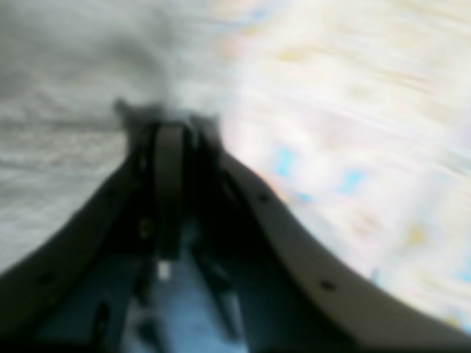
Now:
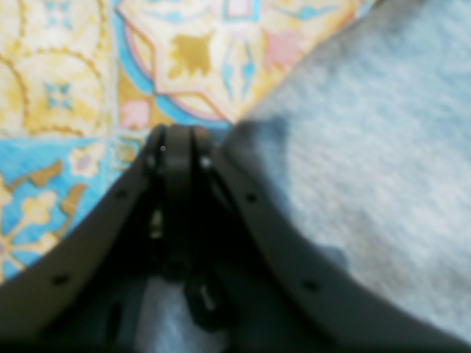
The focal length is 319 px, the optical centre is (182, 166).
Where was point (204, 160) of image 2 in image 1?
on the gripper
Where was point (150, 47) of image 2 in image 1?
out of view
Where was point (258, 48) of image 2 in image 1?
out of view
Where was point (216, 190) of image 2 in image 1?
on the gripper
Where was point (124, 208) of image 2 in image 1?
on the gripper
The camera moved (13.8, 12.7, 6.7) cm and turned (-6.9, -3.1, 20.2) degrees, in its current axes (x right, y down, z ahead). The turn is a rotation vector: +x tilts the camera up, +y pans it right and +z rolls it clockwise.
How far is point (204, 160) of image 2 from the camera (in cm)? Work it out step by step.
Same point in image 1: it moves with the camera, so can't triangulate
Depth ~ 9.6 cm
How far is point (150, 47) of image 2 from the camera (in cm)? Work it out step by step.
Same point in image 1: out of view, so can't triangulate
Depth ~ 11.6 cm
